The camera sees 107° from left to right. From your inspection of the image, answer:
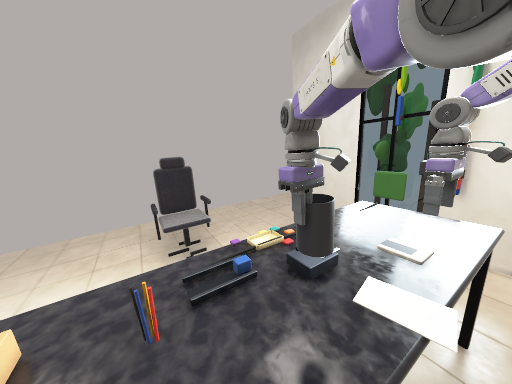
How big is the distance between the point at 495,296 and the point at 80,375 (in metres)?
2.488

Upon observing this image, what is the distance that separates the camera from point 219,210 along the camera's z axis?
154.27 inches

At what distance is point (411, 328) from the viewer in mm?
481

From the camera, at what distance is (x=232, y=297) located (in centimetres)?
62.0

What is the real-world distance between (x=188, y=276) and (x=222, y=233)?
2177 millimetres

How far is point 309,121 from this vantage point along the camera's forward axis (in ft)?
1.214

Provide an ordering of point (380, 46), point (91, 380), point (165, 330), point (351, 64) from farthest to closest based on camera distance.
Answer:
1. point (165, 330)
2. point (91, 380)
3. point (351, 64)
4. point (380, 46)

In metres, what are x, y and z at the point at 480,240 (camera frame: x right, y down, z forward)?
(1.028, 0.222, 0.874)

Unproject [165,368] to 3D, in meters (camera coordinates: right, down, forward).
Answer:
(-0.202, 0.394, 0.427)

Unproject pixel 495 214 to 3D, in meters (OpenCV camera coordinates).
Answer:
(2.116, 0.199, 1.687)

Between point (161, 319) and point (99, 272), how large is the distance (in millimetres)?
2110

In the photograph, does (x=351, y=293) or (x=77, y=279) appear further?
(x=77, y=279)

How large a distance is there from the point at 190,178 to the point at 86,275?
57.90 inches

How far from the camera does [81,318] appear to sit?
572 millimetres

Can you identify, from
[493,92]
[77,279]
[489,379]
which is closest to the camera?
[493,92]

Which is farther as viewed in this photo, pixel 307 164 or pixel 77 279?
pixel 77 279

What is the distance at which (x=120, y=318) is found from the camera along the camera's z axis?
564mm

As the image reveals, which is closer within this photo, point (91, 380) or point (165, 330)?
point (91, 380)

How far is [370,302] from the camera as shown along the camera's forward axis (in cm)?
56.5

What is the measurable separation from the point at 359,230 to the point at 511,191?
5.500 feet

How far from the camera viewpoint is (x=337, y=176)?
296.5 cm

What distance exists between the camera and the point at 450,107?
1.380ft

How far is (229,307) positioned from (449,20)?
680mm
